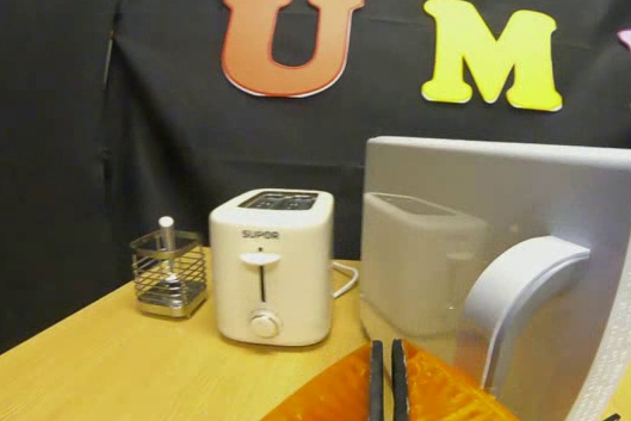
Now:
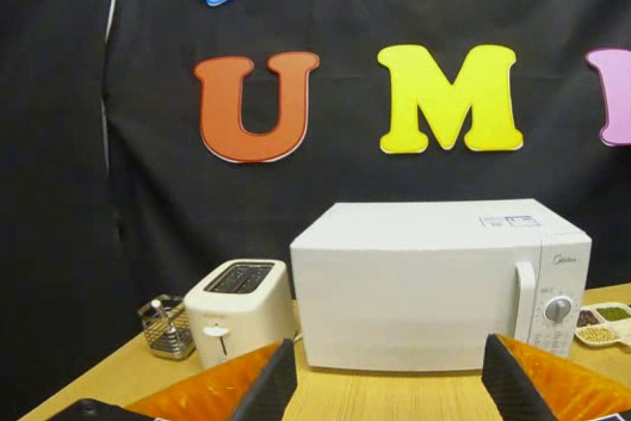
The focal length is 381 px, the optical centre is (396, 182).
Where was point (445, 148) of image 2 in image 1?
[488, 101]
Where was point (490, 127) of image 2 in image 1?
[532, 85]
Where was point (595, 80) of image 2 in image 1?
[626, 56]
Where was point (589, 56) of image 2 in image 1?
[621, 34]
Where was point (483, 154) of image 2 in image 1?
[523, 112]
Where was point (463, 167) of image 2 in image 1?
[503, 123]
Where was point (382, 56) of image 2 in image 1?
[428, 6]
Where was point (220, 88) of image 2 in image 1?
[251, 17]
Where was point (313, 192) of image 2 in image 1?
[339, 135]
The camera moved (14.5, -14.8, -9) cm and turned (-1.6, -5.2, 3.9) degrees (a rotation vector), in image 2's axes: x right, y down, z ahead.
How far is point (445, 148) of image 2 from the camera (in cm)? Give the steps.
In image 1: (488, 101)
Lens distortion: too large to triangulate
Depth by eye: about 87.7 cm
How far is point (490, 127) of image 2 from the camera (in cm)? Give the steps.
In image 1: (532, 85)
Lens distortion: too large to triangulate
Depth by eye: about 86.4 cm
